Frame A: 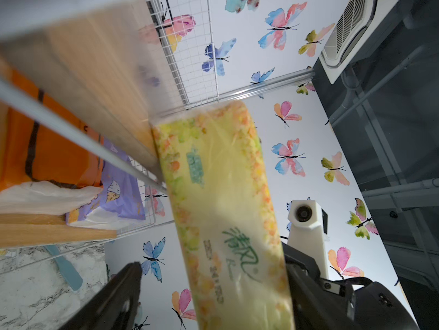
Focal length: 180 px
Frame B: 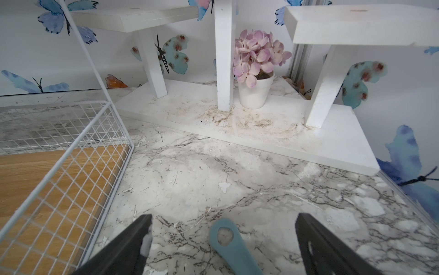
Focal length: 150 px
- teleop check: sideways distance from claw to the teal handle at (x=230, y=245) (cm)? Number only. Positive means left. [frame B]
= -0.9
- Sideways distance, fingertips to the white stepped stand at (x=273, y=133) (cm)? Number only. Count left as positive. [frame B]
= -8.6
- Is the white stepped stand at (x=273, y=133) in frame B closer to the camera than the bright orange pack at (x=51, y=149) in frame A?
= No
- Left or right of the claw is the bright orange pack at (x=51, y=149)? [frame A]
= left
